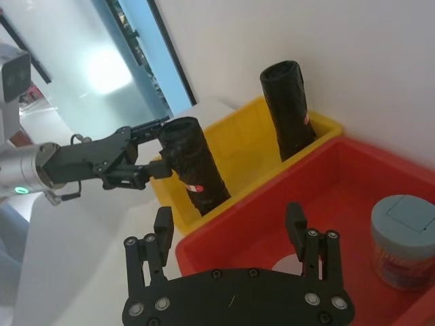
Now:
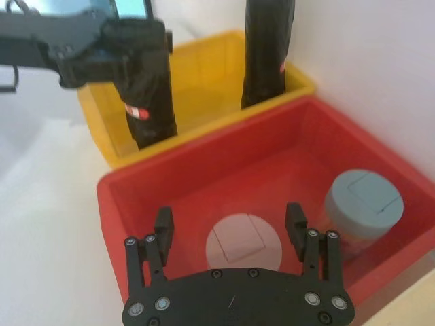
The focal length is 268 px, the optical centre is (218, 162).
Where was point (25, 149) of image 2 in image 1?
[116, 232]
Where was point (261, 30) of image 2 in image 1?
[278, 99]
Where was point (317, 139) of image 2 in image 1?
[357, 173]
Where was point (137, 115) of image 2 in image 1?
[195, 190]
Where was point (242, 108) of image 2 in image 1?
[283, 160]
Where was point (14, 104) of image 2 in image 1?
[104, 198]
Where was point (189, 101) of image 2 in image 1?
[237, 164]
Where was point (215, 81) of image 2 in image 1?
[256, 142]
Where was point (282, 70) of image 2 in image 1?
[307, 123]
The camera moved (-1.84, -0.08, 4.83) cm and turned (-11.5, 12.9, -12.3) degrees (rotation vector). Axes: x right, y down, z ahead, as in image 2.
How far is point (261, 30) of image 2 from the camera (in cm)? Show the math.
In image 1: (278, 99)
Lens distortion: small
Without the rotation = (278, 99) rotated by (11.5, -12.9, 12.3) degrees = (237, 50)
Parallax in x = 237 - 261 = -24 px
Pixels from centre = 237 - 218 = 19 px
Depth = (focal length * move right - pixels from centre * move ahead) / parallax = (268 * (-1.84) - 19 * 4.83) / (-24) = (-493.12 - 91.77) / (-24) = -584.89 / (-24) = 24.4 cm
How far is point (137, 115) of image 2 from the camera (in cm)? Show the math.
In image 1: (195, 190)
Lens distortion: small
Without the rotation = (195, 190) rotated by (11.5, -12.9, 12.3) degrees = (132, 124)
Parallax in y = 124 - 115 = 9 px, too small to triangulate
Estimated depth: about 24.5 cm
